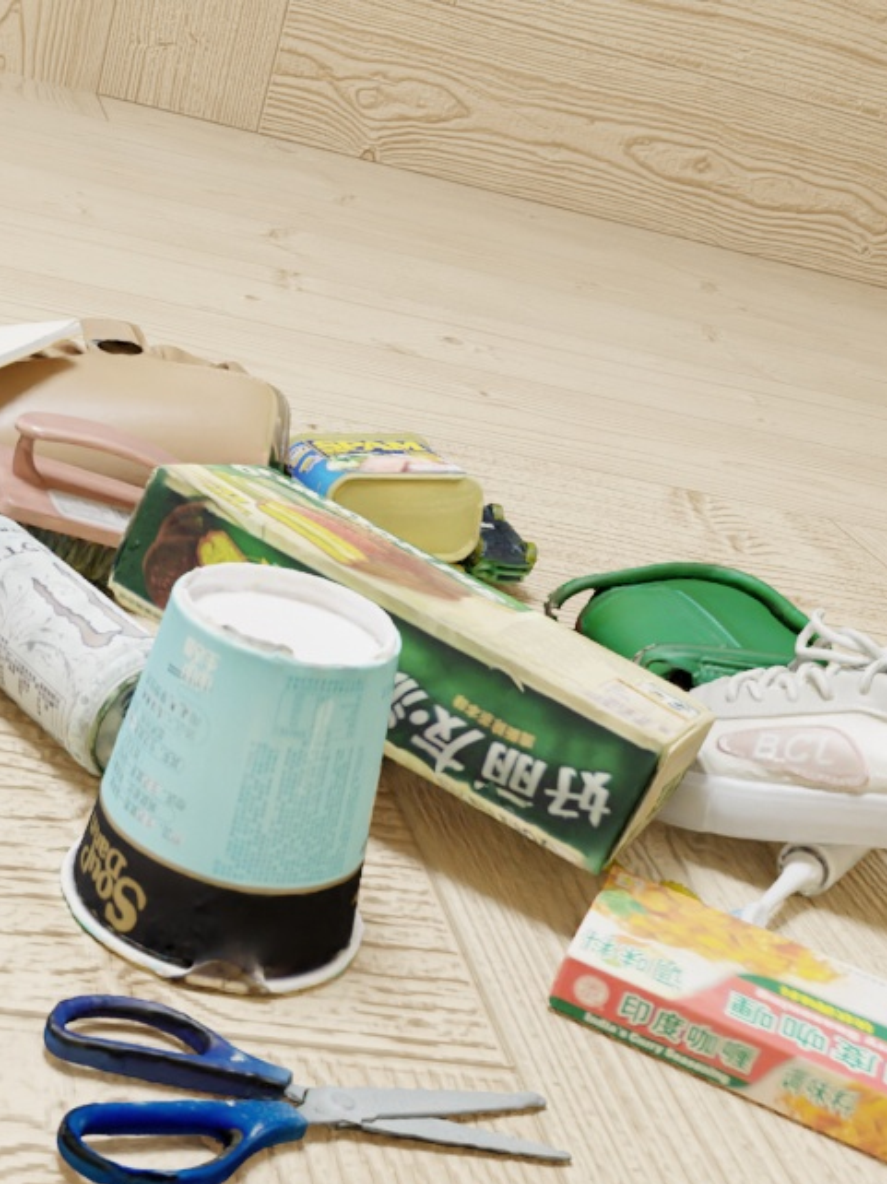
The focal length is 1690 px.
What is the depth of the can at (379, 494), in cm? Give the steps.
Endpoints: (293, 441), (479, 543)
True size ≈ 12.1 cm
Apparent size = sqrt((479 - 293)^2 + (543 - 441)^2) = 212 px
Distance from the camera = focal length * true size / apparent size = 1690 * 12.1 / 212 = 96.5 cm
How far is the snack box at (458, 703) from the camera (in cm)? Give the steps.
Endpoints: (144, 497), (668, 795)
True size ≈ 25.3 cm
Apparent size = sqrt((668 - 144)^2 + (795 - 497)^2) = 603 px
Distance from the camera = focal length * true size / apparent size = 1690 * 25.3 / 603 = 70.9 cm
